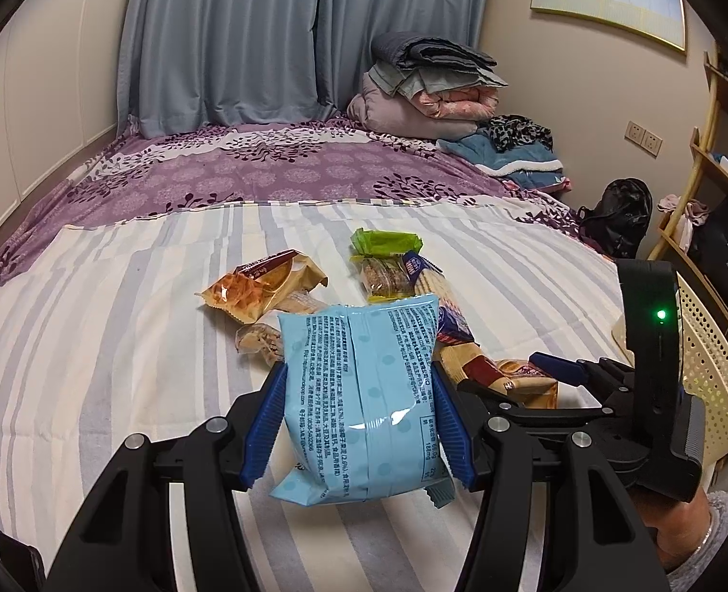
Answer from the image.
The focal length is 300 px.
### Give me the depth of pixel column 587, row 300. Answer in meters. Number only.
0.340

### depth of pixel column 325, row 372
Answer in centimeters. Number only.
11.0

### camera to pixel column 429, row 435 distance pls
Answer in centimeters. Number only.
9.6

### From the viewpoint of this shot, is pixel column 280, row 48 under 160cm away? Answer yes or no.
Yes

